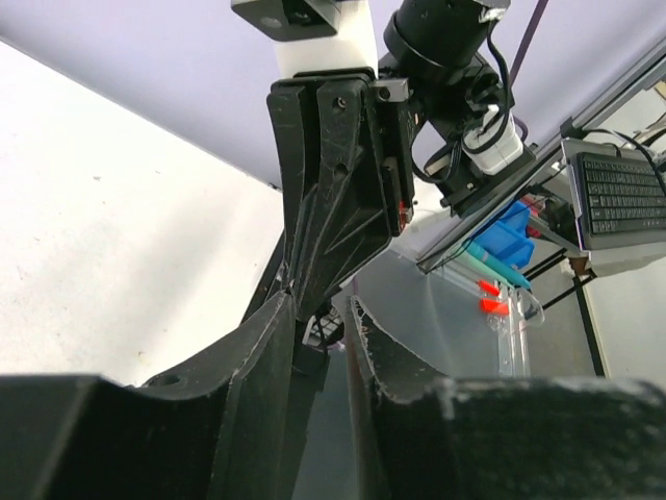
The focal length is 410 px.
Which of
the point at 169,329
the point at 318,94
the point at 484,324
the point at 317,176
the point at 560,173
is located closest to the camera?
the point at 318,94

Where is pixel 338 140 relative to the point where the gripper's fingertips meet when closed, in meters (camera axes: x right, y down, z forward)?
(0.009, -0.075, 0.057)

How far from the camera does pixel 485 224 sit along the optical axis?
0.811 metres

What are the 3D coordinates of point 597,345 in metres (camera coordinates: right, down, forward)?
(1.566, 0.531, 2.373)

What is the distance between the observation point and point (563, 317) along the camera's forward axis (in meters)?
2.452

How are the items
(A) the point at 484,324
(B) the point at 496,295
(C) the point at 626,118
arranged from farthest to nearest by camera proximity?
(B) the point at 496,295, (A) the point at 484,324, (C) the point at 626,118

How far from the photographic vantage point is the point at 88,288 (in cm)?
57.1

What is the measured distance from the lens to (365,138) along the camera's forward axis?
0.698ft

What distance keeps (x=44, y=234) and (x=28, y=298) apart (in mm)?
102

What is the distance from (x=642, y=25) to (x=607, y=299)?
234.0 cm

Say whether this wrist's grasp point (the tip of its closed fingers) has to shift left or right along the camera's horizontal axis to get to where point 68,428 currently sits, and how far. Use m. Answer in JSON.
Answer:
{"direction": "left", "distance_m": 0.017}

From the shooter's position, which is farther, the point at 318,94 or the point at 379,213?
the point at 379,213

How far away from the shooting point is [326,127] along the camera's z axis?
0.681 feet

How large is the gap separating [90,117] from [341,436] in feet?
2.304

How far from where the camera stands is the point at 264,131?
2.630 feet

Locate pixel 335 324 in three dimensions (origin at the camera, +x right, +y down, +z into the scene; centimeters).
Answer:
(0.8, 12.4, 72.8)

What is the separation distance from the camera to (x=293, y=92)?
0.693 ft

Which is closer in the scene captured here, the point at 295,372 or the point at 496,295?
the point at 295,372

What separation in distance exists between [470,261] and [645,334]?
1.798 metres

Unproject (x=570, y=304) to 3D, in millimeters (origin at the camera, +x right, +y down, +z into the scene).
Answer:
(1523, 317, 2575)

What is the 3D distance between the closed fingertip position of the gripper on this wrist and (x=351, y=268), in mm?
94

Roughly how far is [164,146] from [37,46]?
329mm

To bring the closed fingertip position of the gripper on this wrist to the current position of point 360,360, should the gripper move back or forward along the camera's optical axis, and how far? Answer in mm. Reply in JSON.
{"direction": "back", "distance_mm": 63}

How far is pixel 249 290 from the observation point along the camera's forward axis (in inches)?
27.12

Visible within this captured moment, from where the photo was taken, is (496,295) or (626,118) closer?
(626,118)

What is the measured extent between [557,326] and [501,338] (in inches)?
69.20

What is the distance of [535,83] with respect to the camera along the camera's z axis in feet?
2.043
